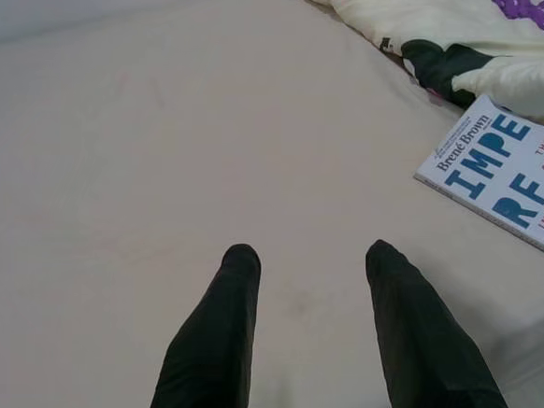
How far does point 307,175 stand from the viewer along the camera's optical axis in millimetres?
473

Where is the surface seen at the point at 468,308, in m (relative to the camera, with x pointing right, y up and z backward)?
(0.188, -0.100, -0.359)

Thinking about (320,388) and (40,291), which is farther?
(40,291)

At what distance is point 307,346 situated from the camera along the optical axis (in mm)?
354

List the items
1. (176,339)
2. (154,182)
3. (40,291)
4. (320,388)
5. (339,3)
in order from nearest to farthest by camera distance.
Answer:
(176,339) < (320,388) < (40,291) < (154,182) < (339,3)

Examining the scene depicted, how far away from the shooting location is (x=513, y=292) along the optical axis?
1.201ft

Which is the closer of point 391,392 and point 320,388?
point 391,392

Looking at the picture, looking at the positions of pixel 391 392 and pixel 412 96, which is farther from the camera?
pixel 412 96

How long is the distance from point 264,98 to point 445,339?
0.54 meters

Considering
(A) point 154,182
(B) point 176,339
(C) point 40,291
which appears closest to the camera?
(B) point 176,339

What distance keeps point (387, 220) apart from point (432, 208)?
0.06 meters

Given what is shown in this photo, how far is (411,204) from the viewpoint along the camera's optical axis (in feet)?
1.42

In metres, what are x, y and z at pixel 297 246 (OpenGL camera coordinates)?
(0.028, -0.046, -0.416)

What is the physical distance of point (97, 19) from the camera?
2.661 ft

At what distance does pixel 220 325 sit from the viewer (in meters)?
0.07

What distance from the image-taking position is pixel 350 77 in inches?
23.04

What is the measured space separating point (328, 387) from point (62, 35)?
839 millimetres

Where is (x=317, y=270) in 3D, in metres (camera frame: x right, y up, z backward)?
(0.047, -0.069, -0.397)

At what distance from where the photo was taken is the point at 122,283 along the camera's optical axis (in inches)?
16.05

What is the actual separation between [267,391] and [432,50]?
0.49 m

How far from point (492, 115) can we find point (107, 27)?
2.426 ft

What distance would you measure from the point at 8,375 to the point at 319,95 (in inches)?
19.47

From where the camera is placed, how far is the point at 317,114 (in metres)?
0.54
